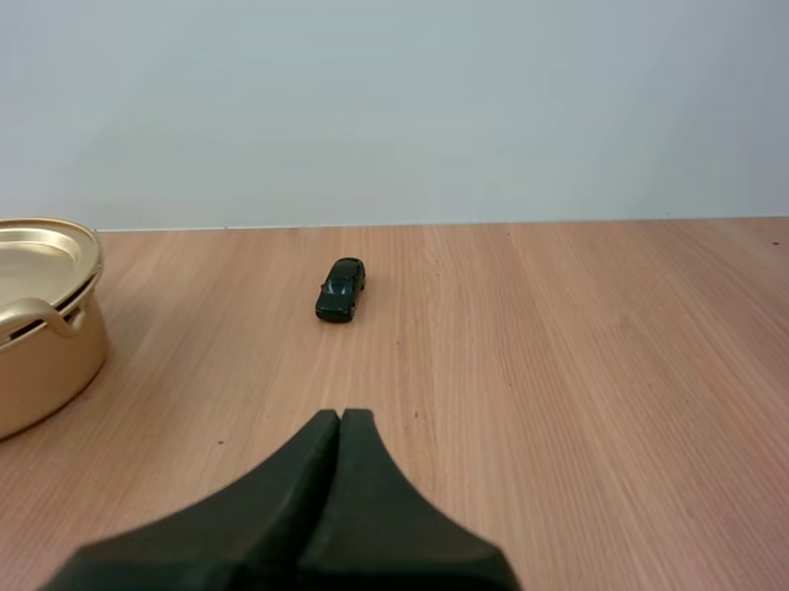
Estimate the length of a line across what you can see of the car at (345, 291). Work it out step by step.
Real size ≈ 2.8 cm
Opposite edges: (324, 283), (358, 296)
Size in pixels = √((358 − 324)² + (296 − 283)²) = 36 px
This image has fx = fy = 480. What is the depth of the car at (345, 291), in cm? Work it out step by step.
Distance from the camera = focal length × real size / size in pixels = 480 × 2.8 / 36 = 37.3 cm
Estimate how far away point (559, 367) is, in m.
0.311
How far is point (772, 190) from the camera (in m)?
0.465
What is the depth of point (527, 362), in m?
0.316
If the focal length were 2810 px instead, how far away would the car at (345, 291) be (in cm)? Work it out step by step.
Distance from the camera = focal length × real size / size in pixels = 2810 × 2.8 / 36 = 218.6 cm
